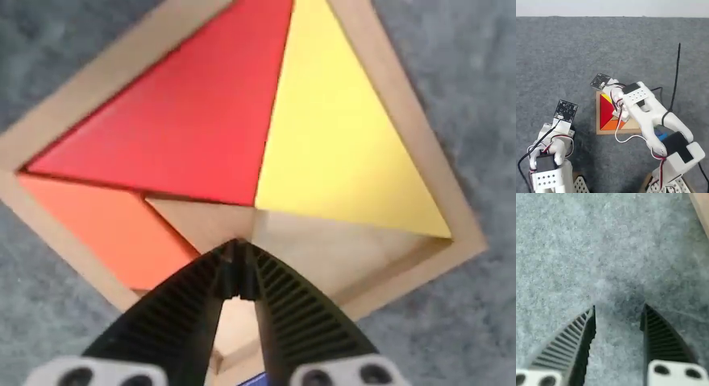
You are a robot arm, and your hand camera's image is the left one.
Operator: Camera distance of the yellow triangle at (331, 153)? (in inches) Leave out the unit.
Robot: 4.5
Operator: Could you estimate how far the red triangle at (186, 121) is from the camera? (in inches) Leave out the unit.
Robot: 4.3
Operator: Give me the depth of the spot at (321, 133). (in inches) Leave out the unit.
Robot: 4.4
Operator: So how far is the red triangle at (186, 121) from the yellow triangle at (331, 153)? (in inches) Leave out the unit.
Robot: 1.8
